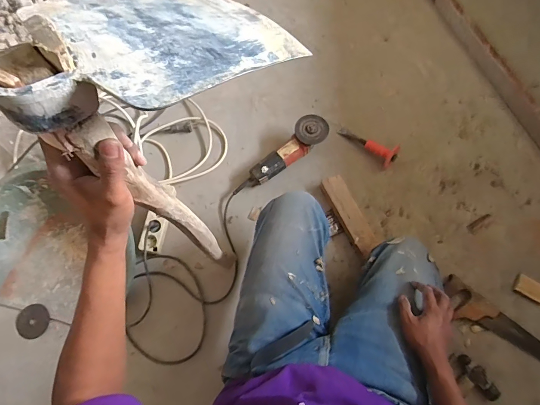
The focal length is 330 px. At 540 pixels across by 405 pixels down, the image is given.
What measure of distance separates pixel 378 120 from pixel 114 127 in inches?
37.68

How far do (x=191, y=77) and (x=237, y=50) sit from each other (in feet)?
0.217

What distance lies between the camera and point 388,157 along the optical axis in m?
1.004

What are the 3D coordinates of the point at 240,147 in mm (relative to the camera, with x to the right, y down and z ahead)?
(-96, -176, 1060)

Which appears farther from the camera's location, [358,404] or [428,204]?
[428,204]

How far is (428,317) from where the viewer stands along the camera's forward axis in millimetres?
606

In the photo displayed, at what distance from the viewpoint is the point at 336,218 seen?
97.8 centimetres

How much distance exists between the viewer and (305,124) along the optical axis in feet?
3.268

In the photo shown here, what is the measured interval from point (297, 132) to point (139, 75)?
788mm

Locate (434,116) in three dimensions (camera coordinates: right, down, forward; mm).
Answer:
(550, -286, 1118)

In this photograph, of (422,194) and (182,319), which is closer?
(182,319)

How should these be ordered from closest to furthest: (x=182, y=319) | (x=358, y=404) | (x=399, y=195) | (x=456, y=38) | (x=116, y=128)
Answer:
(x=116, y=128)
(x=358, y=404)
(x=182, y=319)
(x=399, y=195)
(x=456, y=38)

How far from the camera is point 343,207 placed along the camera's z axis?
0.963 meters

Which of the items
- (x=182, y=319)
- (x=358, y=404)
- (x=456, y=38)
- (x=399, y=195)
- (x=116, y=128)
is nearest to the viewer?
(x=116, y=128)

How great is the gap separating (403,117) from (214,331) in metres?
0.894

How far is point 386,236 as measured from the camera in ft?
3.161

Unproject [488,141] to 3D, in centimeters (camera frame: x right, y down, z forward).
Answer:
(69.9, -19.5, 107.5)

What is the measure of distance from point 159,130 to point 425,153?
85.6 cm

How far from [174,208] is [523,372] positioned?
3.107 feet

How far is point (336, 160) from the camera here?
1032mm

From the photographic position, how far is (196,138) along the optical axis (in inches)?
42.42

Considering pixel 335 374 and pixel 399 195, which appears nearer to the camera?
pixel 335 374

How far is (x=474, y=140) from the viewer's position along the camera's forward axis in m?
1.088
